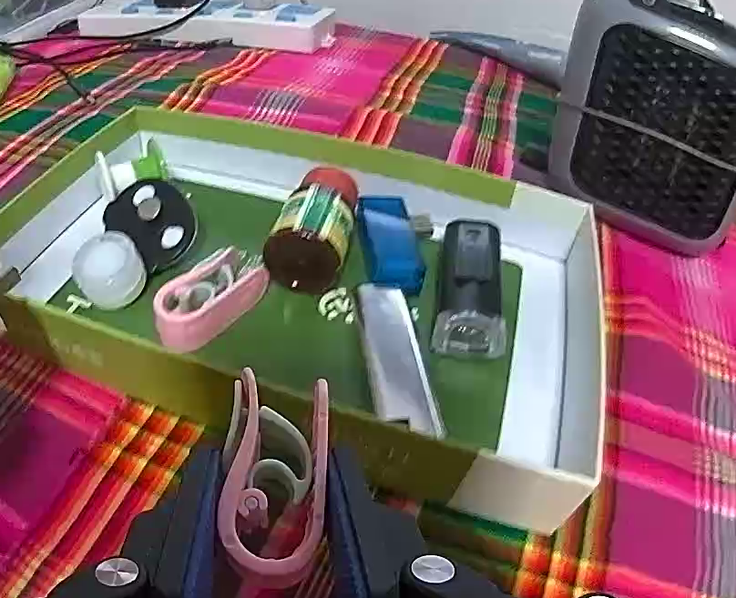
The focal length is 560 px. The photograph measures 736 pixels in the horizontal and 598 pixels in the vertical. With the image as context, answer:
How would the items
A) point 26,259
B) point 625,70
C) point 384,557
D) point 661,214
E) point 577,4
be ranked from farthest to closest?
point 577,4 → point 661,214 → point 625,70 → point 26,259 → point 384,557

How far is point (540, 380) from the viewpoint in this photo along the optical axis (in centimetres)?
20.9

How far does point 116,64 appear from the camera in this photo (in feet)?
1.364

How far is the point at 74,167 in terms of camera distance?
0.235 metres

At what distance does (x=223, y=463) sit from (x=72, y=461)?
0.084 m

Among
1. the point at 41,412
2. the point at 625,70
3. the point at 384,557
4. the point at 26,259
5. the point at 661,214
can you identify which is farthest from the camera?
the point at 661,214

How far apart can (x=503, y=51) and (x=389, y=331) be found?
0.374 m

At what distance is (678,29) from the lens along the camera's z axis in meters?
0.217

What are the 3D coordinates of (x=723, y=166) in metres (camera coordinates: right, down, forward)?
(0.185, -0.068, 0.240)

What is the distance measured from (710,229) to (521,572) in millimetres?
214

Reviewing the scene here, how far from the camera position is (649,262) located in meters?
0.277

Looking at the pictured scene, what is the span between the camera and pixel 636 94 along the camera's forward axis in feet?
0.803

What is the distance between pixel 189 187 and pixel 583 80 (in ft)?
0.695

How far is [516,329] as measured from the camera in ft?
0.746

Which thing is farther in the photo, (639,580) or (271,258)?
(271,258)

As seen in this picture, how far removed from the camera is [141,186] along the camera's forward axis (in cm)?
23.3

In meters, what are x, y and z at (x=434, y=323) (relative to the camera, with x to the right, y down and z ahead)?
(0.025, 0.009, 0.210)

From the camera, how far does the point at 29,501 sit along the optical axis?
147 millimetres

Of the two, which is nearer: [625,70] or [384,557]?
[384,557]

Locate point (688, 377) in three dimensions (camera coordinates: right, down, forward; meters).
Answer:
(0.145, 0.032, 0.220)

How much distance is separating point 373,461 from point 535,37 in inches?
23.22

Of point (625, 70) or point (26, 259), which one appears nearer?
point (26, 259)

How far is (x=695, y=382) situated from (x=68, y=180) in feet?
0.993
